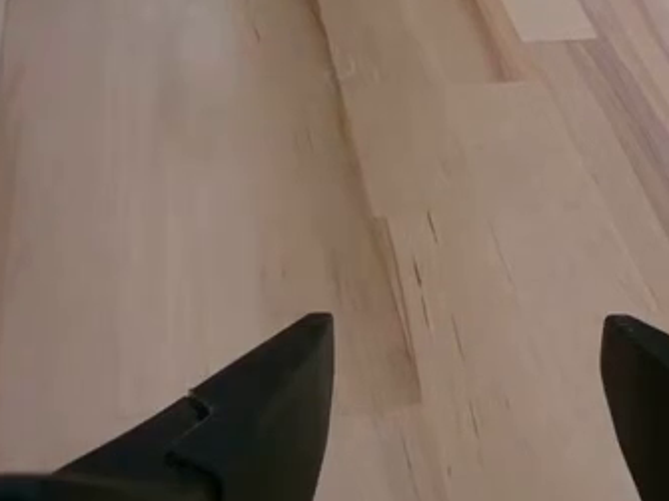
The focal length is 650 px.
(1) What's the distance to the point at (264, 140) from the camera position? [millimeters] Number only.
Solution: 265
(2) What's the distance to the point at (214, 190) from the camera position? [millimeters] Number only.
Solution: 250
(3) What's the distance to the point at (392, 430) from the camera position? [millimeters] Number only.
Solution: 200
(4) What's the distance to the point at (304, 420) from the camera position? [millimeters] Number only.
Solution: 86
(5) What's the distance to the point at (376, 460) from the camera position? [millimeters] Number only.
Solution: 195
(6) What's the distance to the point at (656, 118) from the camera position? [millimeters] Number only.
Solution: 277
(7) How far does the point at (376, 460) sit from the point at (392, 430)? [millimeters] Number only.
Solution: 10
(8) What depth does the camera see the point at (298, 40) at? [millimeters] Number only.
Solution: 299
